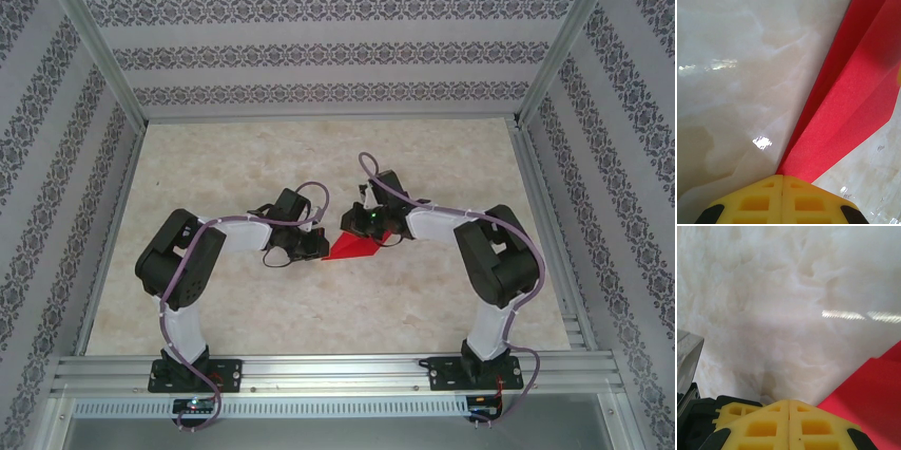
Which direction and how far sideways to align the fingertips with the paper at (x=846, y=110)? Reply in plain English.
Just about 0.039 meters right.
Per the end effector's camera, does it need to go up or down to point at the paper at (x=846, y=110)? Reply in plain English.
That's a move up.
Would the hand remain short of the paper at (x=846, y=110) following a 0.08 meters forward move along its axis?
Nope.
